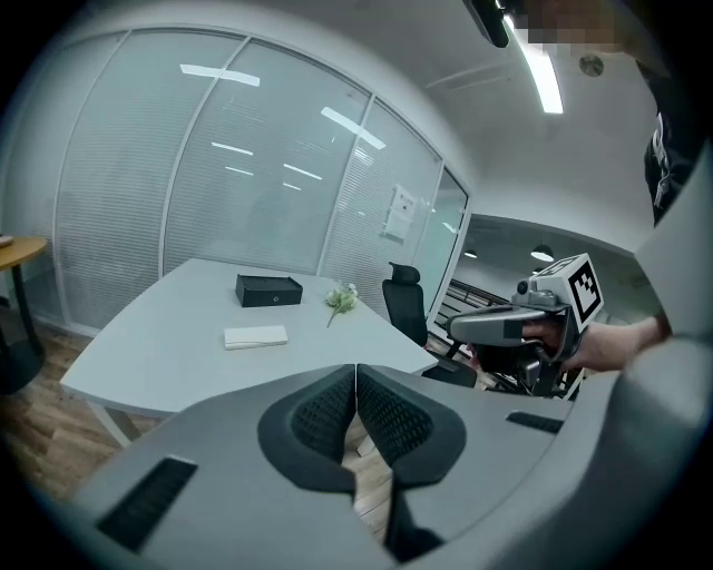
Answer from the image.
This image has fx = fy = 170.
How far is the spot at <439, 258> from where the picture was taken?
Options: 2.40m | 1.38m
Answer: 2.40m
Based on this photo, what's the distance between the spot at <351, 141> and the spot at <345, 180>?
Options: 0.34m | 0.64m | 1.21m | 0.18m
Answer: 0.34m
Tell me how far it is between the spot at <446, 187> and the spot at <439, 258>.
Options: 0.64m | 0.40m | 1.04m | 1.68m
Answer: 1.04m
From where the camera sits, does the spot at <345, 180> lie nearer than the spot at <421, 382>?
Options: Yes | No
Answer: No
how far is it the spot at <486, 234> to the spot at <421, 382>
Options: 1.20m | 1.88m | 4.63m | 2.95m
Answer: 4.63m
